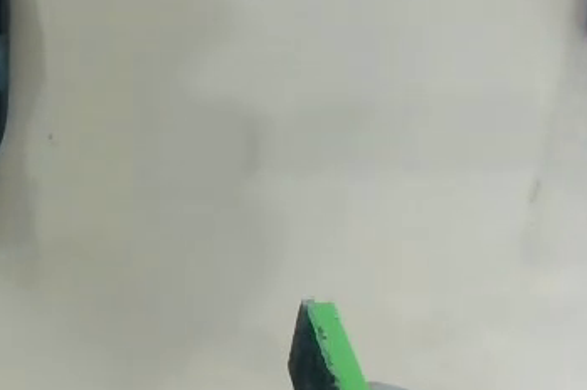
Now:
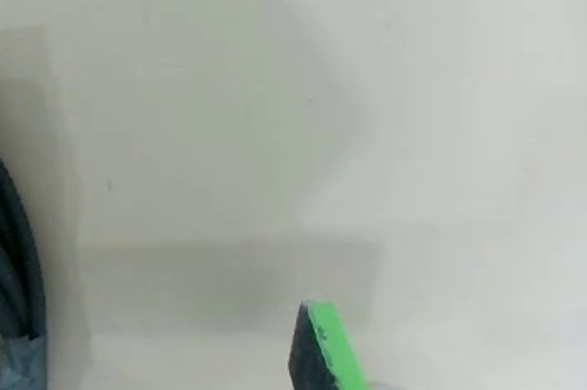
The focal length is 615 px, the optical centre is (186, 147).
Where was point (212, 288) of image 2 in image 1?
[136, 6]
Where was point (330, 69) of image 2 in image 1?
out of view
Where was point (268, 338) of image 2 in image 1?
[182, 55]
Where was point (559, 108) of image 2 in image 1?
out of view
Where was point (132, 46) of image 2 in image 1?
out of view
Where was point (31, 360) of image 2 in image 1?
out of view
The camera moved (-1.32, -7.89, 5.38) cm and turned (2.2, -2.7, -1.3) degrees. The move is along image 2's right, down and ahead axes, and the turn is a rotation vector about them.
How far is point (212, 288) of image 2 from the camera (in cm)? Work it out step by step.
In image 1: (136, 6)
Lens distortion: small
With the camera's turn undone = (136, 6) rotated by (-2.2, 2.7, 1.3) degrees = (168, 30)
Shift in y = 30 - 288 = -258 px
Pixels from centre = 30 - 147 = -117 px
Depth = (focal length × move down - pixels from centre × move ahead) / shift = (615 × (-7.89) - (-117) × 5.38) / (-258) = (-4852.35 - (-629.46)) / (-258) = -4222.89 / (-258) = 16.4 cm
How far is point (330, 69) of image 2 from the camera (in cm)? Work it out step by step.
In image 1: out of view, so can't triangulate
Estimated depth ≈ 14.2 cm
